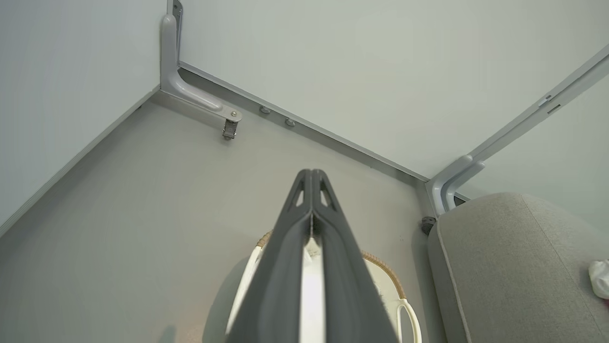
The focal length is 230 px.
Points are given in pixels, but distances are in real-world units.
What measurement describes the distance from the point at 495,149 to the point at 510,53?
1.085 ft

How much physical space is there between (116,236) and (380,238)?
0.64 m

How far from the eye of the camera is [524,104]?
62.9 centimetres

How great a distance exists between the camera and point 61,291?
33.5 centimetres

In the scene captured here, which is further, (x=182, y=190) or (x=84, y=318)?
(x=182, y=190)

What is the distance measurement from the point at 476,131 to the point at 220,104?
763 millimetres

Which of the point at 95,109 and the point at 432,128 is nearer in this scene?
the point at 95,109

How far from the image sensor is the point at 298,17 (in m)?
0.54

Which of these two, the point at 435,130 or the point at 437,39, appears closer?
the point at 437,39

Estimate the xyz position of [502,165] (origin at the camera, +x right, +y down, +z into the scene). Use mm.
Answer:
(689, 9, 789)

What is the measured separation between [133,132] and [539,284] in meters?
0.91

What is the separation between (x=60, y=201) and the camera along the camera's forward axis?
0.40m

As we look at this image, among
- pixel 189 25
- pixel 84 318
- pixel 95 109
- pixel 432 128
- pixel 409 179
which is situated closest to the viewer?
pixel 84 318

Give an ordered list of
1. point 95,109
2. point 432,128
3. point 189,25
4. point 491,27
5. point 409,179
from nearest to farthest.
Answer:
1. point 95,109
2. point 491,27
3. point 189,25
4. point 432,128
5. point 409,179

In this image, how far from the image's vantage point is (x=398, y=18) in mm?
521

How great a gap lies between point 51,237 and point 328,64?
67.6cm

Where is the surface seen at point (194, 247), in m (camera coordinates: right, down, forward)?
(-0.221, 0.170, 0.460)

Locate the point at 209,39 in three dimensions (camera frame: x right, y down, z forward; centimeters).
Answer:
(-25.1, -32.7, 60.3)

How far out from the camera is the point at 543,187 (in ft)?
2.74

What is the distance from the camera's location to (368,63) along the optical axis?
23.66 inches

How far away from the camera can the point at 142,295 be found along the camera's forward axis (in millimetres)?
379

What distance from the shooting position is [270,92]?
0.69 meters

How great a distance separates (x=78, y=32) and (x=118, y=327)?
1.426ft
